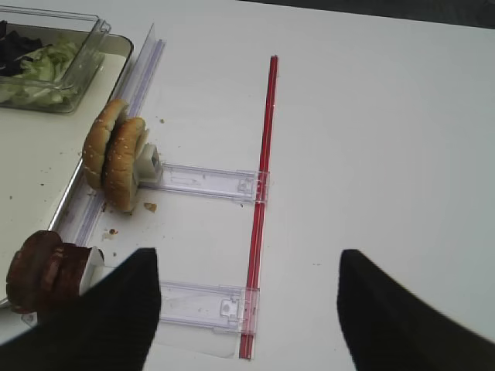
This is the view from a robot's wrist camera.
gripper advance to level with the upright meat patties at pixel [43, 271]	5 in
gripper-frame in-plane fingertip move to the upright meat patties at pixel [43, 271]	6 in to the left and 4 in down
